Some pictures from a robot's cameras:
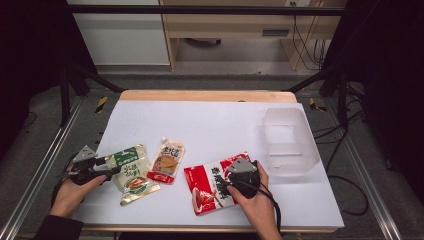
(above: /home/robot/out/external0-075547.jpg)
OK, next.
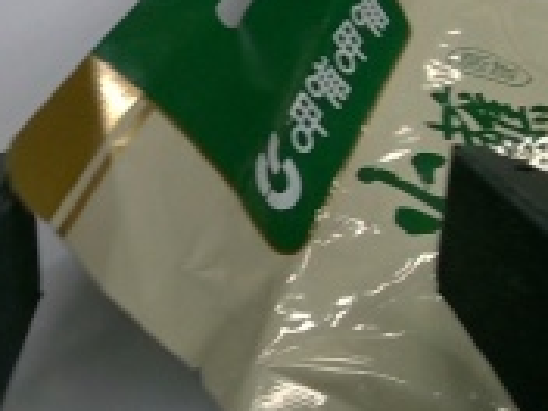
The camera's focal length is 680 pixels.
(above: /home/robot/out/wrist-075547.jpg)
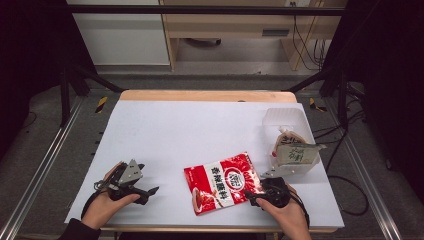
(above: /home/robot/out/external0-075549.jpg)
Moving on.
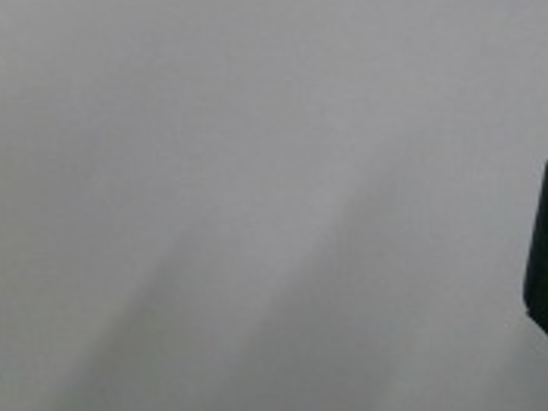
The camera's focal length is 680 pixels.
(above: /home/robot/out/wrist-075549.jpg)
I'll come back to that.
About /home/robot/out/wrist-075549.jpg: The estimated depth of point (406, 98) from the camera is 16 centimeters.
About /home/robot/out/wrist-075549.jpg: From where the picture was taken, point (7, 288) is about 14 centimeters away.
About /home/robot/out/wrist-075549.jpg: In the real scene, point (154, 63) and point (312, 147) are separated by 5 centimeters, point to point.
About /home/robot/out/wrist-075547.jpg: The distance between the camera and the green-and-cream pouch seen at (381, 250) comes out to 13 centimeters.
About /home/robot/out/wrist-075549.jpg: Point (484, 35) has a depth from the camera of 16 centimeters.
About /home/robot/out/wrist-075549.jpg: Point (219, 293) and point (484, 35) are 9 centimeters apart.
